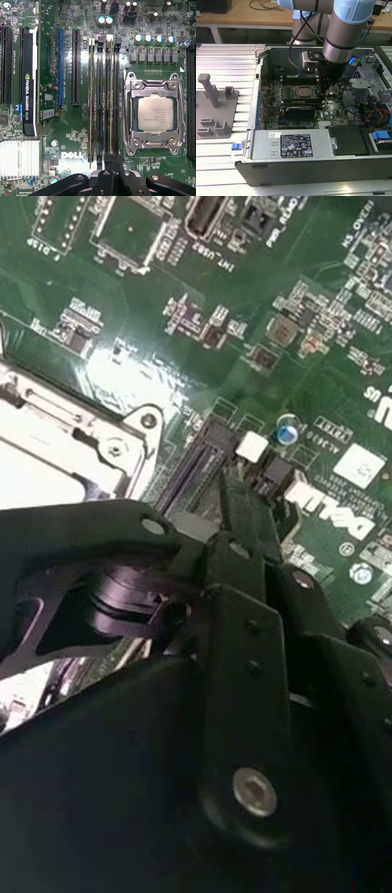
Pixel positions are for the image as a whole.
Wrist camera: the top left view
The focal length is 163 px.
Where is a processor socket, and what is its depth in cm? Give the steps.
Position in the image: (154, 115)
Opposite edges: (123, 113), (183, 113)
Apparent size = 183 - 123 = 60 px
True size ≈ 7.5 cm
Depth = focal length · true size / apparent size = 163 · 7.5 / 60 = 20.4 cm
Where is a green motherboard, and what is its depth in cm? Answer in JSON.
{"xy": [73, 155], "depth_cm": 19.5}
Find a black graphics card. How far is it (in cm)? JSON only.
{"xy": [28, 87], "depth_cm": 12.6}
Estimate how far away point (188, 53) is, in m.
0.202
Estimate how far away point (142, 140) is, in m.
0.195
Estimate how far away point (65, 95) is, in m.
0.197
